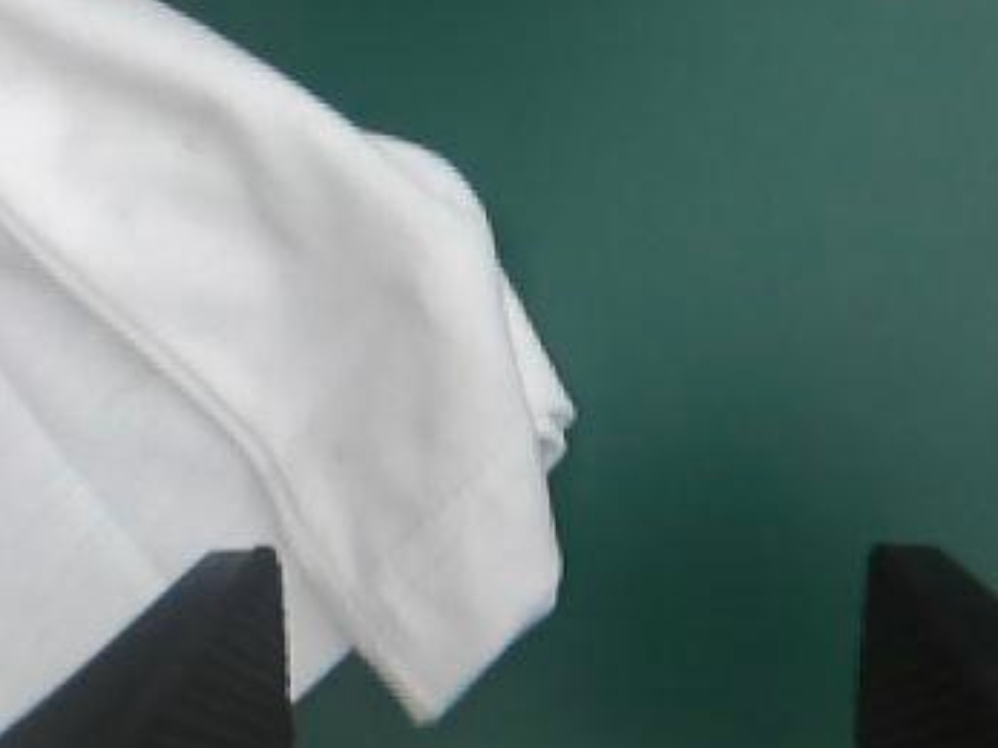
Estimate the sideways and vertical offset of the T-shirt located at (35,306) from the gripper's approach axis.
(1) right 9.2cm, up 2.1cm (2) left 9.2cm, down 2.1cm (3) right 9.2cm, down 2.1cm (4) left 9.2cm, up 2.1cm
(2)
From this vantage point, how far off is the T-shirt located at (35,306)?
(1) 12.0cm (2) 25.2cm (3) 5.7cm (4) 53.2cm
(2)
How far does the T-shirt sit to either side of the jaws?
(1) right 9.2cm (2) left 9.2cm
(2)
